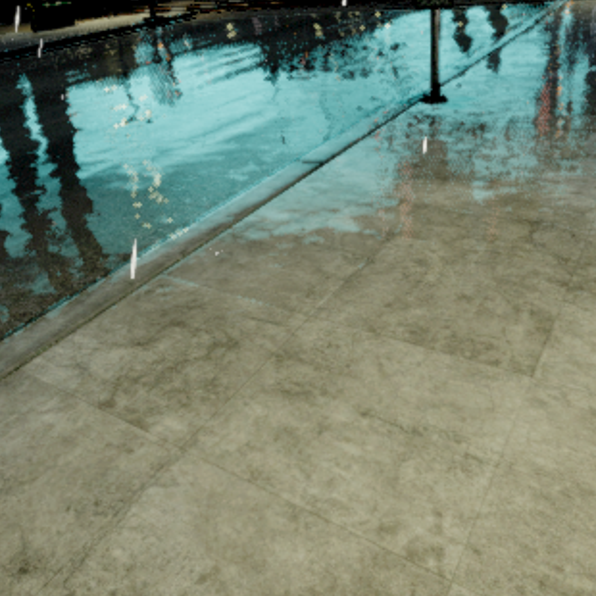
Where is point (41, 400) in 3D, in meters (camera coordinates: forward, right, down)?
(3.32, -1.40, 0.53)

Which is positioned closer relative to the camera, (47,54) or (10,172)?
(10,172)

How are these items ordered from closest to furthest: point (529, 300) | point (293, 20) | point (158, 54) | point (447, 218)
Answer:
point (529, 300) < point (447, 218) < point (158, 54) < point (293, 20)

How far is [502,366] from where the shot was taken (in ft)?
11.2

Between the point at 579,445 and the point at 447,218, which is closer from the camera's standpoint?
the point at 579,445

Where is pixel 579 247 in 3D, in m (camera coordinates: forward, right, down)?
(4.47, 1.90, -0.40)

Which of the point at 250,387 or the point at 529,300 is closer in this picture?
the point at 250,387

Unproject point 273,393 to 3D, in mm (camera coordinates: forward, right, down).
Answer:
(3307, -145, 457)

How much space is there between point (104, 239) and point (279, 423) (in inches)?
131

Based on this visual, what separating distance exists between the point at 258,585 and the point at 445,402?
1.26m

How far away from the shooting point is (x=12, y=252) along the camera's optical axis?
5.56 m

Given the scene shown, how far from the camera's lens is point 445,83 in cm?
907

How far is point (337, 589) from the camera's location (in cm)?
241

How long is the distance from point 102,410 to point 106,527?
0.73m

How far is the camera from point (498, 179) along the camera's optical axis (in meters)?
5.63

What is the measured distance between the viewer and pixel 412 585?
2422 millimetres

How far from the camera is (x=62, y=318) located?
3974 mm

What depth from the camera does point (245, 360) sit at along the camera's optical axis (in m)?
3.55

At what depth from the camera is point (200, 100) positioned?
10635 mm

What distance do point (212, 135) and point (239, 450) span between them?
6.44 m

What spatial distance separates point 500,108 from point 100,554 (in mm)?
6949

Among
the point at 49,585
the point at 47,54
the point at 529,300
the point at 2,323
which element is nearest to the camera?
the point at 49,585

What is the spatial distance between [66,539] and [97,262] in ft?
10.1
